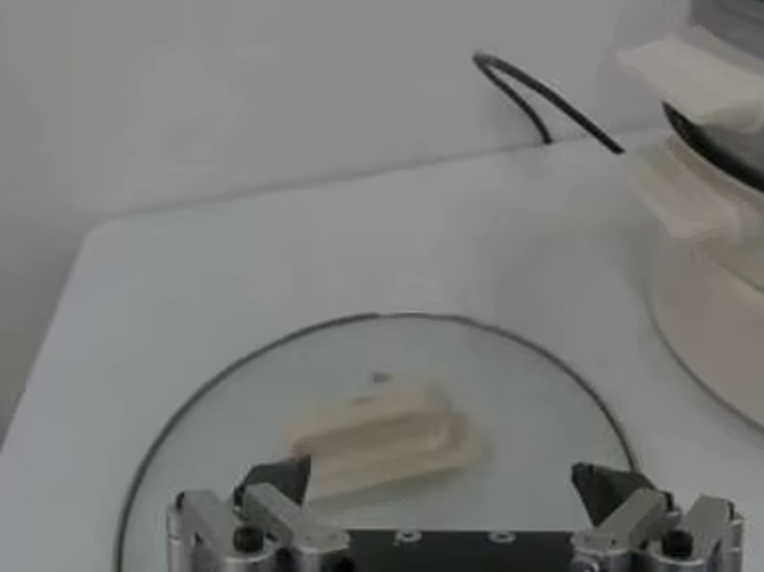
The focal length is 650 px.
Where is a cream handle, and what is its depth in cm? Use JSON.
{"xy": [377, 436], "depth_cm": 32.4}
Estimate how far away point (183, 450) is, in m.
0.388
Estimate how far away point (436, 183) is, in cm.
61.5
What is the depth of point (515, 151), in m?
0.655
